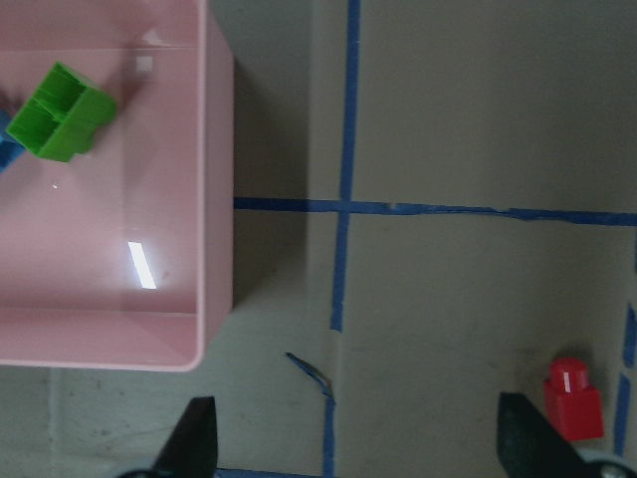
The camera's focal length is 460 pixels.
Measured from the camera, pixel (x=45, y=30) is 13.6 in away.
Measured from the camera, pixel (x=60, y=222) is 15.5 in away.
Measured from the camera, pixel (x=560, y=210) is 14.5 in away.
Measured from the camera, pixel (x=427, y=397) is 15.3 in away.
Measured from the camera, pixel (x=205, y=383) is 15.8 in away.
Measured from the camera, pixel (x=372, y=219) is 14.9 in away.
